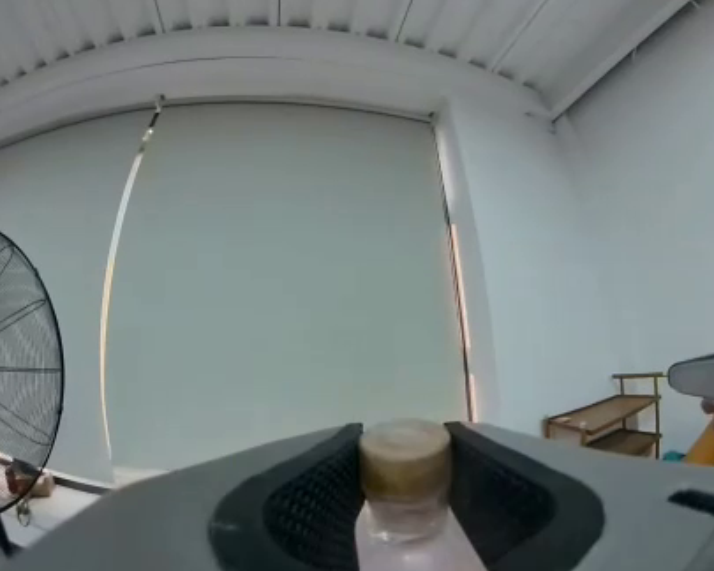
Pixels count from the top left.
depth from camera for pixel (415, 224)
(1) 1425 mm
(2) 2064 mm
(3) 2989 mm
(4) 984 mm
1
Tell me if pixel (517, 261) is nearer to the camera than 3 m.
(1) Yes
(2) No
1
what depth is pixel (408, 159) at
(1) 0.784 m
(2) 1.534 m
2
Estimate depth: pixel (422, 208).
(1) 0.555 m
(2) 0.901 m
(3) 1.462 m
3
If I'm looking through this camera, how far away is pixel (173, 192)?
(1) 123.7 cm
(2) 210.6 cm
1
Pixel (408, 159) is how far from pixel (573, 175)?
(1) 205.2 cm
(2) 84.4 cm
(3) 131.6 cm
3
